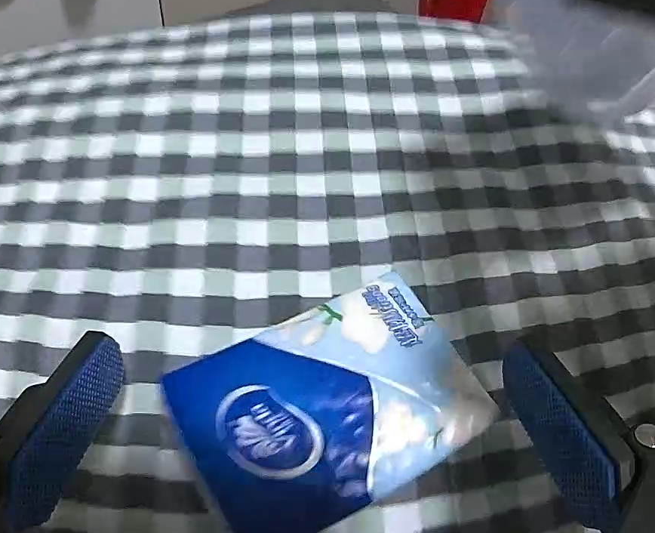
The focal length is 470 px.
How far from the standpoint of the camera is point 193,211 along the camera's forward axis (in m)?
0.153

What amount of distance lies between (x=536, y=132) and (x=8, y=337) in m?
0.215

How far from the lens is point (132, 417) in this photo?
0.394ft

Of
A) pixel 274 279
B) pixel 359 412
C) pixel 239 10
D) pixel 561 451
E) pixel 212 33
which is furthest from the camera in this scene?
pixel 239 10

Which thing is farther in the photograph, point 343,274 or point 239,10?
point 239,10

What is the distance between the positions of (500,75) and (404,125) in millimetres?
59

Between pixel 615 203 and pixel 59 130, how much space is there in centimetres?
23.2

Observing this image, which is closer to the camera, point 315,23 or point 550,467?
point 550,467

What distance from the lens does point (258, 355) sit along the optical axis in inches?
4.49

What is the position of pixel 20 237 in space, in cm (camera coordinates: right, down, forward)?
(-11.0, -0.7, 14.1)

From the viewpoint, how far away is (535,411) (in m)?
0.097

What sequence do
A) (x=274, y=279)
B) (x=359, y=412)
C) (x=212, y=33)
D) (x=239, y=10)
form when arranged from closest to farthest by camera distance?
(x=359, y=412)
(x=274, y=279)
(x=212, y=33)
(x=239, y=10)

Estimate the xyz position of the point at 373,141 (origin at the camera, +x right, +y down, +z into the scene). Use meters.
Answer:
(0.018, -0.047, 0.171)

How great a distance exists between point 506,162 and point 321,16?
0.112 meters

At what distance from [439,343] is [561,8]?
0.089 meters

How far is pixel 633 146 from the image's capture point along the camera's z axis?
0.185m

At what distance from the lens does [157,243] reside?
0.481 feet

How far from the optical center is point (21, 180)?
0.496ft

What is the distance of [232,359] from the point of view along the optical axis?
0.113 metres

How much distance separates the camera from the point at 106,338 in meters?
0.106

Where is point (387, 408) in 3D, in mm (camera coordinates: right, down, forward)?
(14, 34, 108)

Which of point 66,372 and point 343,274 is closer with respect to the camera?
point 66,372

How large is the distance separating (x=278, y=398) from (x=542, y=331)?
0.292ft
